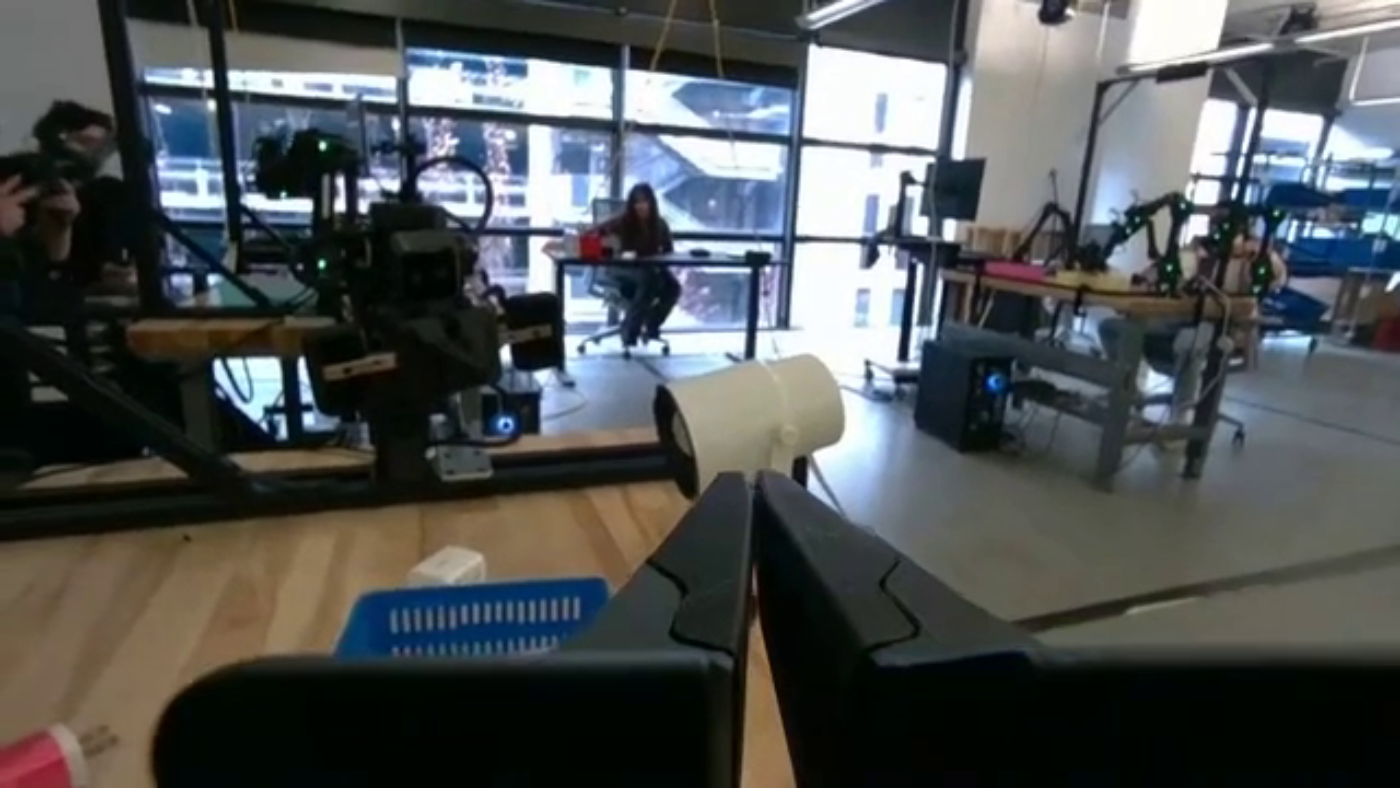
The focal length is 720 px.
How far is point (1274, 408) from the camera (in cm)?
426.7
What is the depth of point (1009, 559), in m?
2.338
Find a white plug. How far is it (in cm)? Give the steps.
Pixel: (453, 568)
Endpoints: (416, 566), (484, 566)
Apparent size = 484 - 416 = 68 px
True size ≈ 4.9 cm
Depth = focal length × true size / apparent size = 720 × 4.9 / 68 = 51.9 cm
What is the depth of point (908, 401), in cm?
402.0
